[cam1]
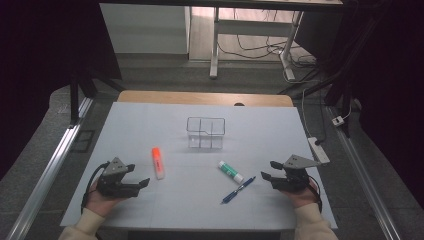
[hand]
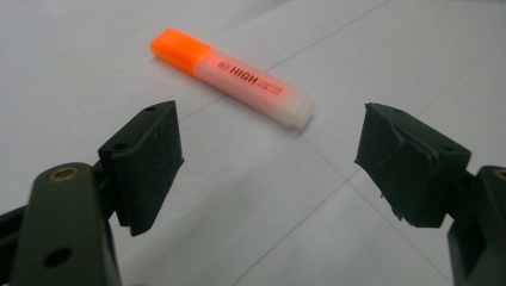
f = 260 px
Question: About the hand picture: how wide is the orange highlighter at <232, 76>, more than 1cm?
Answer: yes

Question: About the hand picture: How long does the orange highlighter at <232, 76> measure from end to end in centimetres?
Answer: approximately 12.1cm

